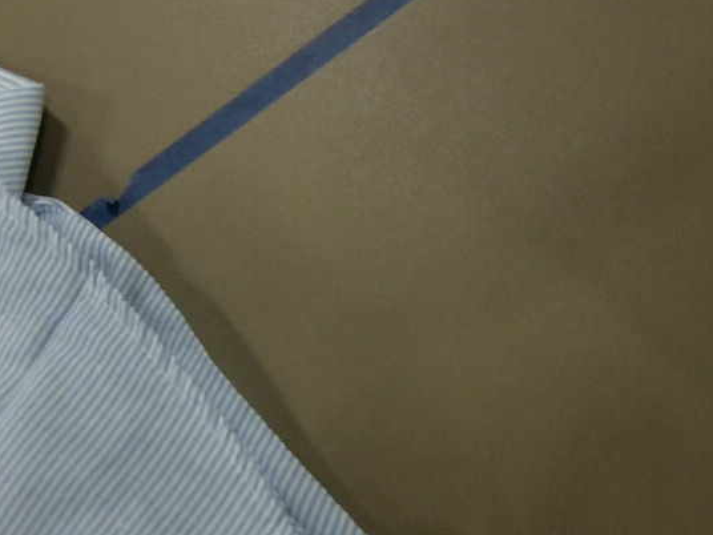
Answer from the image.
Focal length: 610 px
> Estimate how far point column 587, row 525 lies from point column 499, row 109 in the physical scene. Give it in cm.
11.6cm
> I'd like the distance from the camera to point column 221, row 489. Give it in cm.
15.5cm
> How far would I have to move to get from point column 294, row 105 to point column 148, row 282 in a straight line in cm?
7.2cm
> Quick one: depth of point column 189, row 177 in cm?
19.5cm
